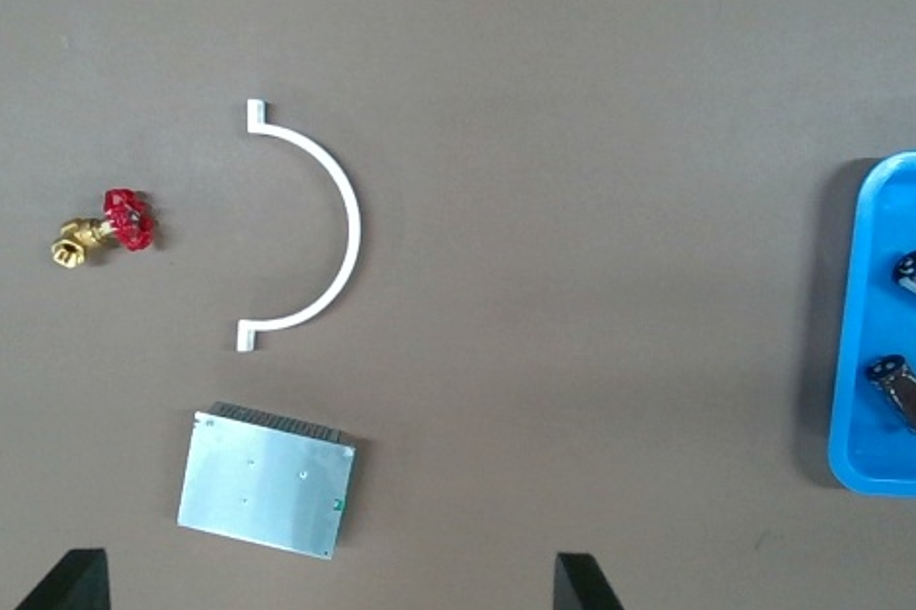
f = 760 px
With the gripper at the image centre, which of its sides is less likely to bump the white curved bracket at (258,110), left or right? Answer: Right
For someone standing behind the camera and looking the same way, is the grey metal box at (266,484) to their right or left? Answer: Left
